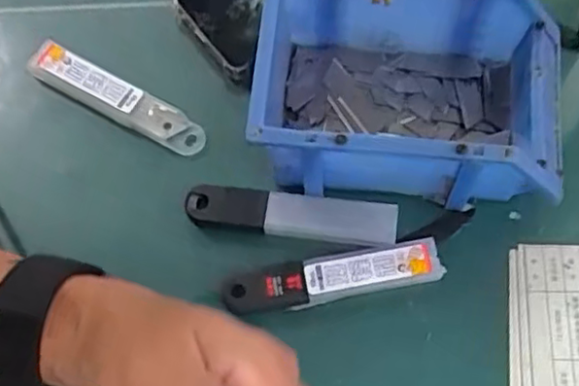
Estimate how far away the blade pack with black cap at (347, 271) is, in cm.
38.8
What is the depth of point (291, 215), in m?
0.391
